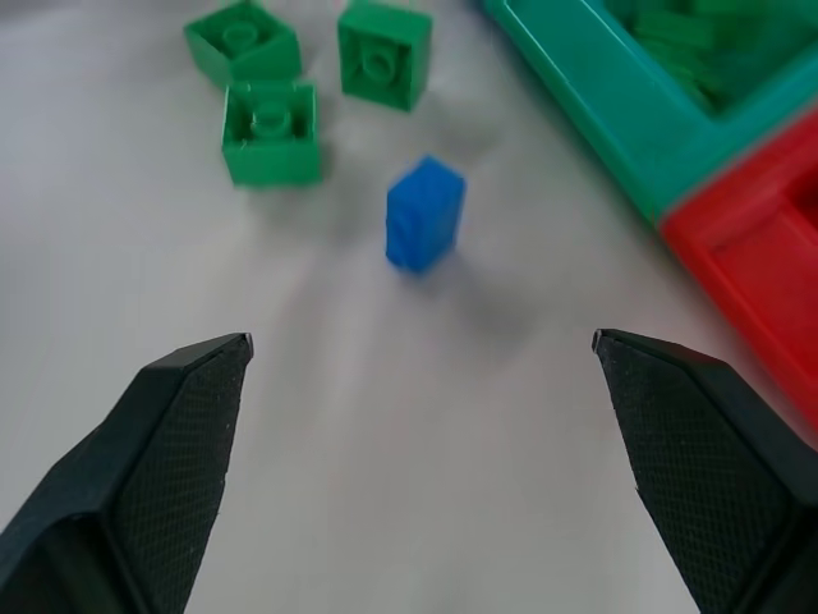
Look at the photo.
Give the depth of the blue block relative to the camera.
approximately 5.9 inches
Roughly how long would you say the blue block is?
approximately 1.6 inches
